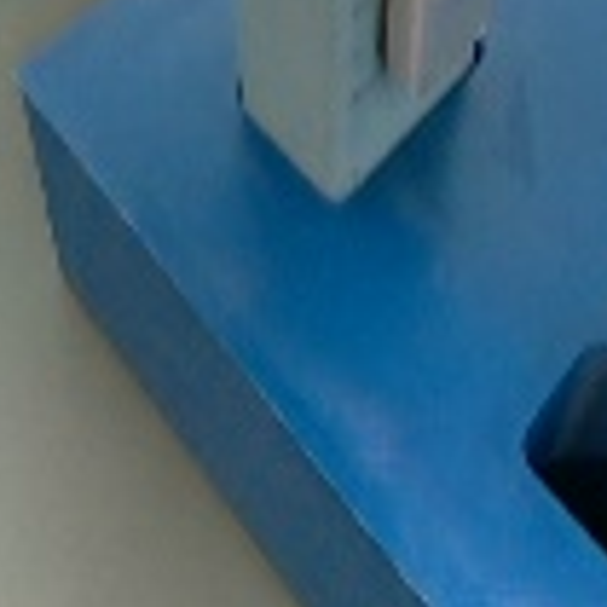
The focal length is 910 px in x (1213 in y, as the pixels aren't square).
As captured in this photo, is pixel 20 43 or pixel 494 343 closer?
pixel 494 343

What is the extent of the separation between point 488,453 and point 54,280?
0.112 metres

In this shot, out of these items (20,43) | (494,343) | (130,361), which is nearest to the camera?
(494,343)

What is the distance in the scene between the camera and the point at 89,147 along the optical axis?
6.39 inches

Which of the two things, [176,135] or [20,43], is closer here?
[176,135]

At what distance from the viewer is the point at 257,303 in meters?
0.151

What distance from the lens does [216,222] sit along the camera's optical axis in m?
0.157

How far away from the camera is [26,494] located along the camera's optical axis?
18.9 centimetres

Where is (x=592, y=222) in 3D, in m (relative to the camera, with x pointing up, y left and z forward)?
(0.011, -0.052, 0.161)

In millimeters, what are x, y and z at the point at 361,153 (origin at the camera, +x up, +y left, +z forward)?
(19, -10, 152)

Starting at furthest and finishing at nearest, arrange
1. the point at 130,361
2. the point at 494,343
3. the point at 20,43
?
the point at 20,43, the point at 130,361, the point at 494,343

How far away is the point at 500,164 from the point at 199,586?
85mm

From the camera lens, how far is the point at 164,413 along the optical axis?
19.5 centimetres

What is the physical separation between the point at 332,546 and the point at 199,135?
59 millimetres

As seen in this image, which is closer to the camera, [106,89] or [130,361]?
[106,89]

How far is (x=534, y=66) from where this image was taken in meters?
0.175

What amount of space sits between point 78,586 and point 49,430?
0.027 meters

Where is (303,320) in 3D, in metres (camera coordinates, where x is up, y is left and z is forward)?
(-0.002, 0.000, 0.150)

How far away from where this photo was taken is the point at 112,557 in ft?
0.606

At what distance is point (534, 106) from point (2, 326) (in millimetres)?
121

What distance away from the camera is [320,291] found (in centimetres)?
15.2

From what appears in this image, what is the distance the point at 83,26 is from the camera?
174 mm
